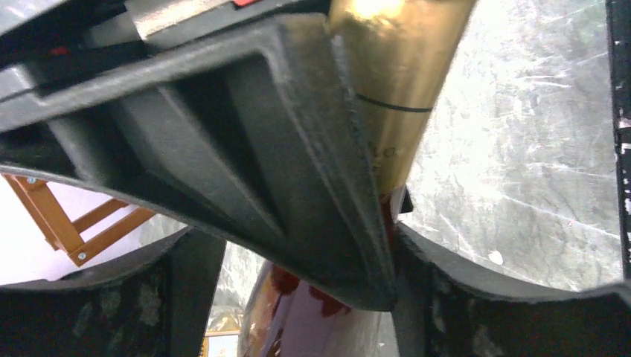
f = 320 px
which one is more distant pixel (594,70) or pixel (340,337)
pixel (594,70)
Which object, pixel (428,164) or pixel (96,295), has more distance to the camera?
pixel (428,164)
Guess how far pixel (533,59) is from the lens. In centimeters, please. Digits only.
27.1
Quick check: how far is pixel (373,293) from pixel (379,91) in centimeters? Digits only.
4.9
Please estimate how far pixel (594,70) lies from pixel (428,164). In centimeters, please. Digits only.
14.1
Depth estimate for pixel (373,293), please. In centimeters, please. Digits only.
8.2
